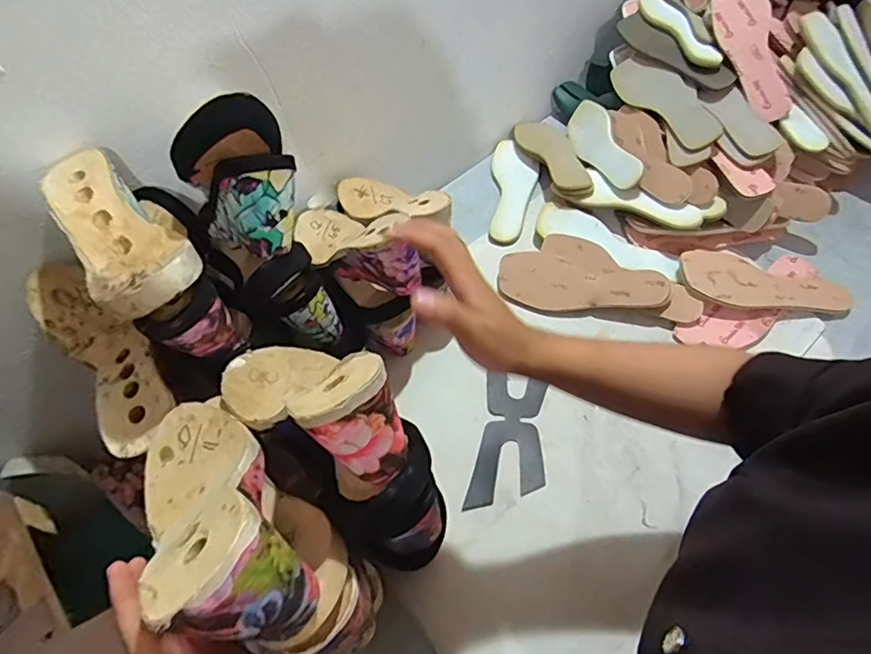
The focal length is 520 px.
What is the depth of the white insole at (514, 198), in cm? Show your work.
Edge pixels: (511, 139), (508, 245)
Actual span ≈ 18.6 cm
Span in the image = √((511 − 508)² + (245 − 139)²) = 106 px
Distance from the camera = focal length × actual span / span in the image = 520 × 18.6 / 106 = 91.2 cm
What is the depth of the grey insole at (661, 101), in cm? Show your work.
Edge pixels: (619, 63), (718, 138)
Actual span ≈ 20.0 cm
Span in the image = √((718 − 619)² + (138 − 63)²) = 124 px
Distance from the camera = focal length × actual span / span in the image = 520 × 20.0 / 124 = 83.9 cm
